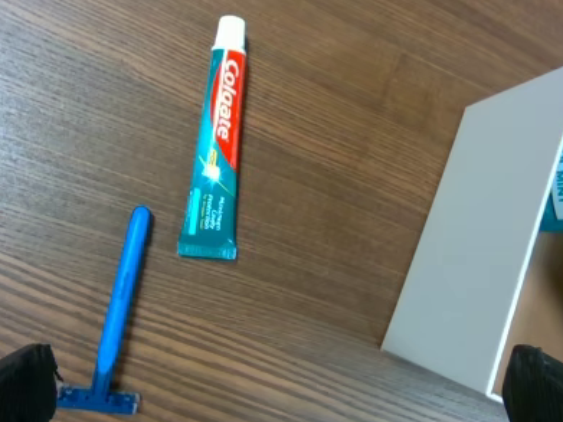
Between the spot at pixel x=385, y=154 and the spot at pixel x=78, y=28, the one that comes first in depth is the spot at pixel x=78, y=28.
From the camera's viewpoint, the farther of the spot at pixel x=195, y=105 and the spot at pixel x=449, y=26 is the spot at pixel x=449, y=26.
Looking through the camera, the spot at pixel x=467, y=46 is about 35 cm away.
Between the spot at pixel x=439, y=343 and the spot at pixel x=262, y=84, the more distant from the lens is the spot at pixel x=262, y=84.
The spot at pixel x=449, y=26 lies at a distance from the spot at pixel x=78, y=28 of about 26 cm.
From the spot at pixel x=262, y=84 to the spot at pixel x=385, y=154 it is 10 cm.
